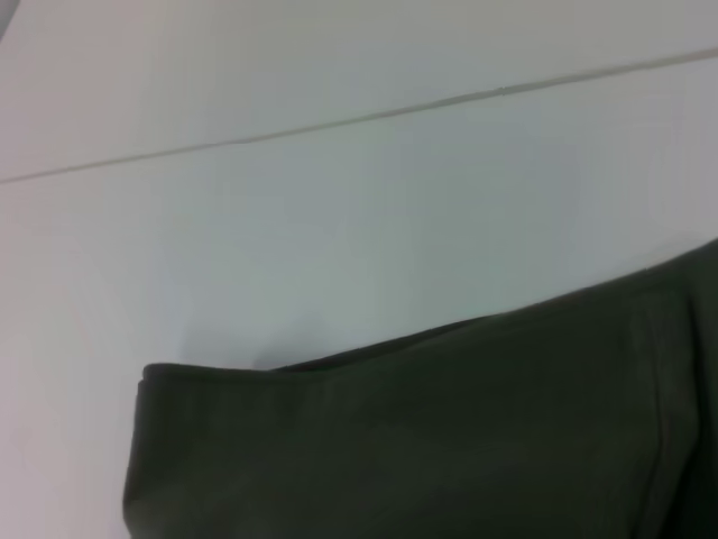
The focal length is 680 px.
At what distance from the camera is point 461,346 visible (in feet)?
0.912

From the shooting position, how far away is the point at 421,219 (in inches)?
12.71

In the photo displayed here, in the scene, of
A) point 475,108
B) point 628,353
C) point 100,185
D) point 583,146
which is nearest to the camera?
point 628,353

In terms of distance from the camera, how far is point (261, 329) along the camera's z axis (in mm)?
345

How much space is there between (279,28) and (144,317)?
0.697ft

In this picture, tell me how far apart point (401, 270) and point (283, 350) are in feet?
0.232

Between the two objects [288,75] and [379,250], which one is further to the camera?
[288,75]

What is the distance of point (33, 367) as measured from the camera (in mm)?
435

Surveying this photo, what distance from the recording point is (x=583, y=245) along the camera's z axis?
0.273 meters

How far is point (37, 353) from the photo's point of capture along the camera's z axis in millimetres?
439

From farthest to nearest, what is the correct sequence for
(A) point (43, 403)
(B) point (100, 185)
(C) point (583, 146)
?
1. (B) point (100, 185)
2. (A) point (43, 403)
3. (C) point (583, 146)

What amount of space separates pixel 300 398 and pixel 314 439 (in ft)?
0.071

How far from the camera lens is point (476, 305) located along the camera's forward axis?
286mm

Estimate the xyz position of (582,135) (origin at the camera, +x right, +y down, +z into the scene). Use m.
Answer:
(0.094, -0.059, 0.297)

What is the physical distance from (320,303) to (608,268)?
0.136 meters

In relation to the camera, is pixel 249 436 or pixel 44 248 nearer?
pixel 249 436

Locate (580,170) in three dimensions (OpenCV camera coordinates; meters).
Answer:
(0.091, -0.043, 0.290)

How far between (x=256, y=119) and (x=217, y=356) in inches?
6.28

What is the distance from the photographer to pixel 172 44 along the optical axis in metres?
0.530

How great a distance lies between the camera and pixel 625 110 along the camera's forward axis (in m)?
0.291

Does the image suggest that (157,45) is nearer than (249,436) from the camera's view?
No

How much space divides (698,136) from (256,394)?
21.8cm

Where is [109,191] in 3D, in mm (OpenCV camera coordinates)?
(-180, -56, 482)
